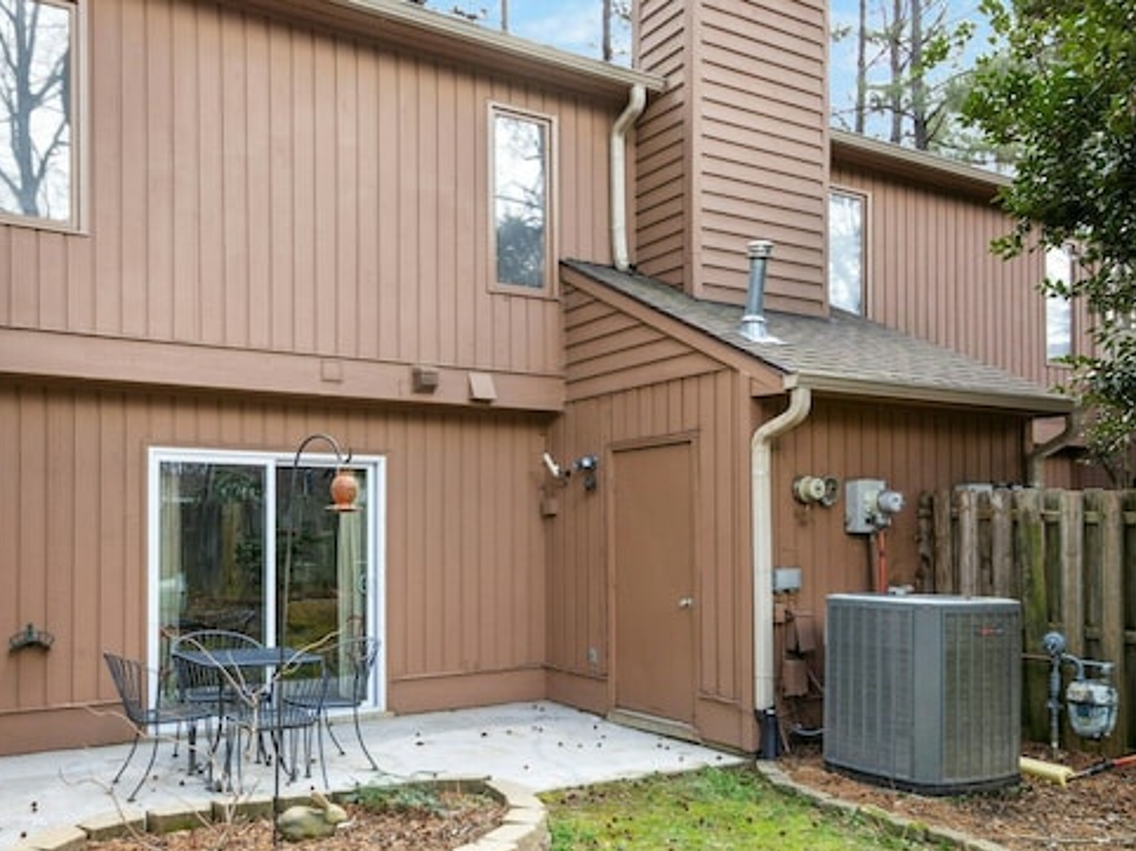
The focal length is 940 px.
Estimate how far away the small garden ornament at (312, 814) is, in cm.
380.3
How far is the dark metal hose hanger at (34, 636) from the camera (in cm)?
568.8
